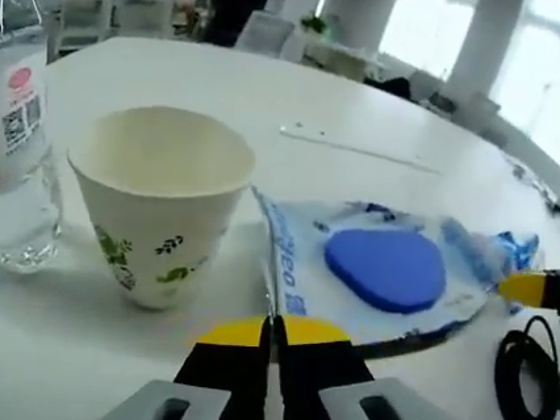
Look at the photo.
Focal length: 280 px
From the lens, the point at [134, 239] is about 8.7 centimeters away.
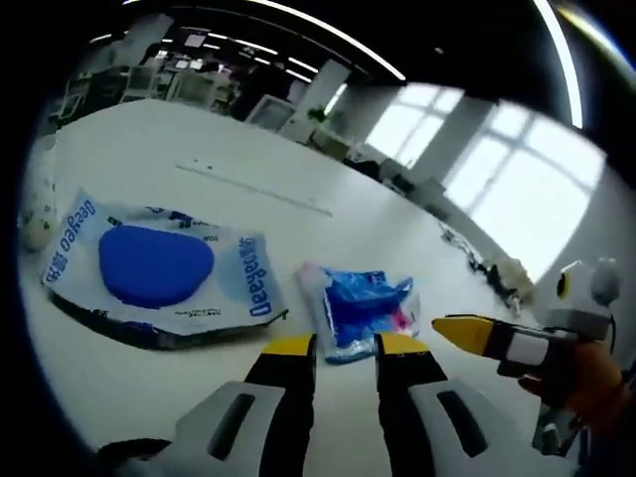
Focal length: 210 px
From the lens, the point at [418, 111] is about 302.7 centimeters away.
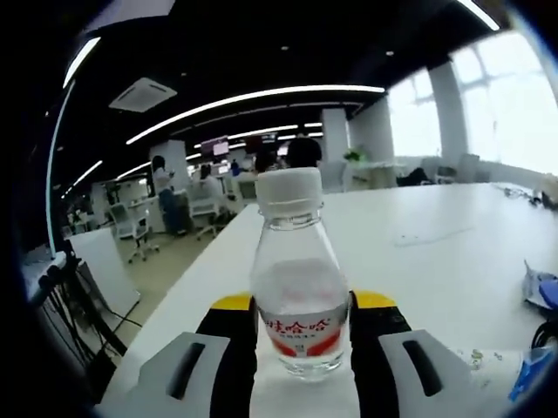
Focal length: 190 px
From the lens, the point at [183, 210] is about 286.3 centimeters away.
